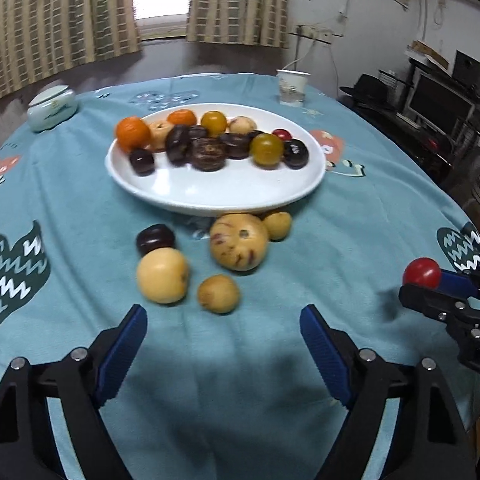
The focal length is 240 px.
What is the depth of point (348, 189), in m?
0.25
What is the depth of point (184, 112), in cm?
29.2
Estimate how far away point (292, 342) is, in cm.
14.7
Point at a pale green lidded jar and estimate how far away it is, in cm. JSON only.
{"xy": [50, 107], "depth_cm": 35.6}
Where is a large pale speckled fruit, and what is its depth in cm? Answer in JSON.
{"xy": [239, 242], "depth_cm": 16.8}
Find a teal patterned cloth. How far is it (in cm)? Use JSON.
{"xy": [69, 215], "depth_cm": 21.4}
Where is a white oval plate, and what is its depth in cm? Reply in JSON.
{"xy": [215, 192], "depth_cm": 23.4}
